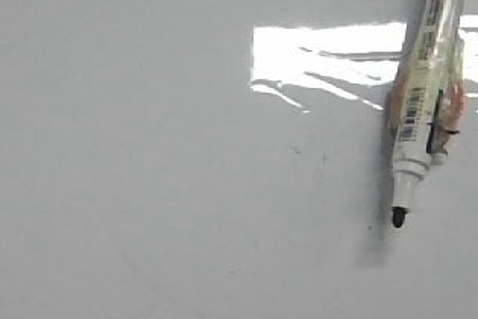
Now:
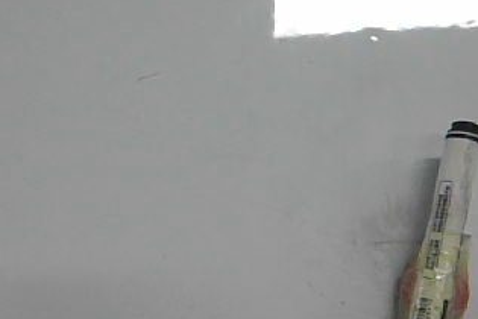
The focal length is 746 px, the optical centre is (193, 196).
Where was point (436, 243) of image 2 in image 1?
[430, 35]
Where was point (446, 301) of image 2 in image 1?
[441, 91]
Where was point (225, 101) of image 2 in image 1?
out of view
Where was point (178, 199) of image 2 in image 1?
[157, 12]
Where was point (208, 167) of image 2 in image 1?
out of view
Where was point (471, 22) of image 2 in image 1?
out of view
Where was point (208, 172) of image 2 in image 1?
out of view
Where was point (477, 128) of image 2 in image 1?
out of view
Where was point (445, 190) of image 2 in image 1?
out of view
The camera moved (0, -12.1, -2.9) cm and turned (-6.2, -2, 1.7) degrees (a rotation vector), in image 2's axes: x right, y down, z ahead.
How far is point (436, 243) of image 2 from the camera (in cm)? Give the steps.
Match in image 1: (430, 35)
Lens distortion: small
Corrected for the turn = (430, 35) rotated by (6.2, 2, -1.7) degrees = (460, -62)
Disparity in y = -62 - 243 = -305 px
Pixels from centre = -62 - 196 = -258 px
Depth = (focal length · move down - pixels from centre · move ahead) / disparity = (746 · (-12.1) - (-258) · (-2.9)) / (-305) = (-9026.6 - 748.2) / (-305) = -9774.8 / (-305) = 32.0 cm
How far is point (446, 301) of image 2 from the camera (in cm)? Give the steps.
Match in image 1: (441, 91)
Lens distortion: small
Corrected for the turn = (441, 91) rotated by (6.2, 2, -1.7) degrees = (472, -3)
Disparity in y = -3 - 301 = -304 px
Pixels from centre = -3 - 196 = -199 px
Depth = (focal length · move down - pixels from centre · move ahead) / disparity = (746 · (-12.1) - (-199) · (-2.9)) / (-304) = (-9026.6 - 577.1) / (-304) = -9603.7 / (-304) = 31.6 cm
